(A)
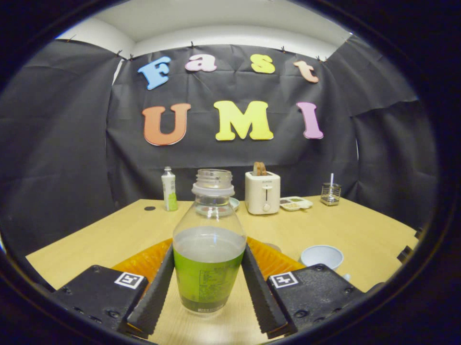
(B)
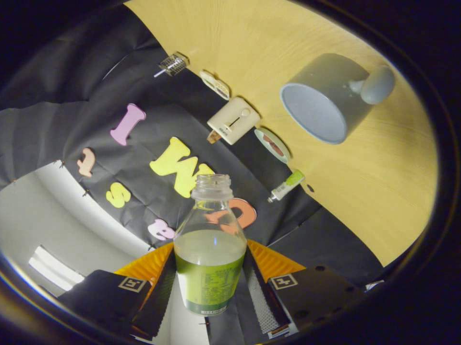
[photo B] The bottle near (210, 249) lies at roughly 92 mm from the camera.
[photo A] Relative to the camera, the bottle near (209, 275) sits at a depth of 89 mm.
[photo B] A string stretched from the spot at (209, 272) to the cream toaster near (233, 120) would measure 494 mm.
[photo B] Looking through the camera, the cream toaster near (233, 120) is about 491 mm away.
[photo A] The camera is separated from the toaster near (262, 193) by 574 mm.
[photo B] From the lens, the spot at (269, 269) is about 79 mm away.
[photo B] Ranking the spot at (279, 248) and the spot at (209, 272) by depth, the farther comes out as the spot at (279, 248).
